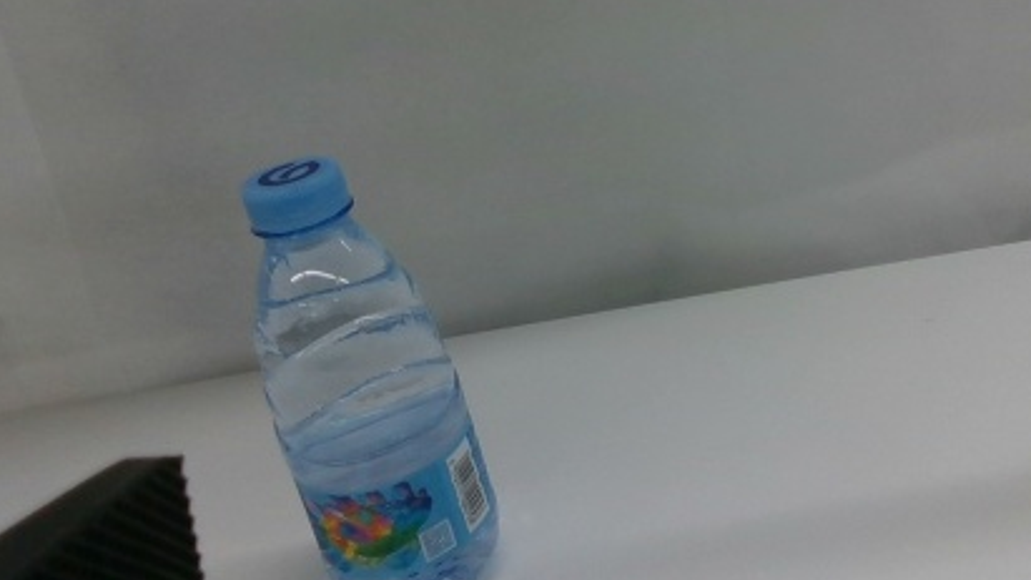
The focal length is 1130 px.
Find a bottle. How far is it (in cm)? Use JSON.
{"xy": [362, 380], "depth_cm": 36.9}
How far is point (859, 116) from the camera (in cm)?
58.6
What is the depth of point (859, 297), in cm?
56.3
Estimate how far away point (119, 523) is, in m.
0.10
